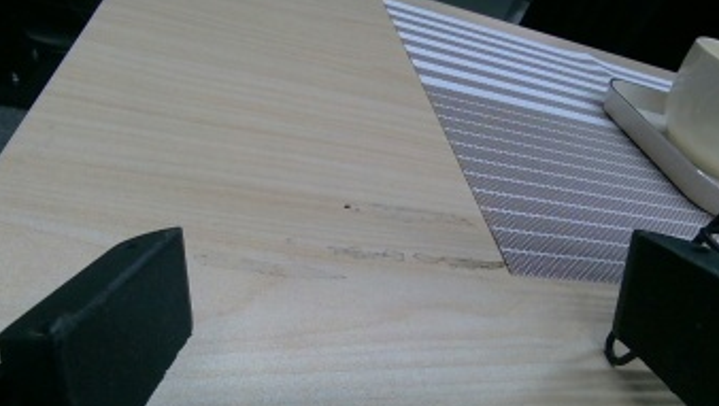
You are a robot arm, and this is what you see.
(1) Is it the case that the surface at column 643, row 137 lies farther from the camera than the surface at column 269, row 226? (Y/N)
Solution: Y
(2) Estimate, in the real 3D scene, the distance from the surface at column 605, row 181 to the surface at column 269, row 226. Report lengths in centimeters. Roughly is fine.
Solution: Straight line: 21 centimetres.
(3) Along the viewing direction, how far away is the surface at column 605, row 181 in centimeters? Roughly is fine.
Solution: Close to 27 centimetres.
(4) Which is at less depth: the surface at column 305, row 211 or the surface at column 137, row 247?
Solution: Looks like the surface at column 137, row 247.
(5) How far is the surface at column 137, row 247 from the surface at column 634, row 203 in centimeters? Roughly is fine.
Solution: That's roughly 27 centimetres.
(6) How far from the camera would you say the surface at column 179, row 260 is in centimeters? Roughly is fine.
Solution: Roughly 9 centimetres from the viewpoint.
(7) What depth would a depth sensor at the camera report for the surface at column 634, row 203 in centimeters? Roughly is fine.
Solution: Its depth is about 26 centimetres.
